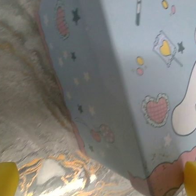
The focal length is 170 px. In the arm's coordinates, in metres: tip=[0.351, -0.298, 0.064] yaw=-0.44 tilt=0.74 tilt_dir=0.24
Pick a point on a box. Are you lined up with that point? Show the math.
Box: at (130, 80)
Where the gripper would land if lowered vertically: (59, 150)
Error right in the picture ≈ -0.003 m
Error up in the picture ≈ 0.045 m
Picture right, in the arm's axes = (cos(yaw), sin(yaw)) = (cos(-0.44), sin(-0.44)) = (0.905, -0.426)
Picture up, in the arm's axes = (-sin(yaw), cos(yaw)) = (0.426, 0.905)
Move = error right * picture right + error up * picture up = -0.003 * (0.905, -0.426) + 0.045 * (0.426, 0.905) = (0.016, 0.042) m
New position = tip + move = (0.351, -0.298) + (0.016, 0.042) = (0.367, -0.256) m
Length of the move = sqrt(0.016^2 + 0.042^2) = 0.045 m
Lined up (within 0.02 m)? 0.045 >= 0.02, so no
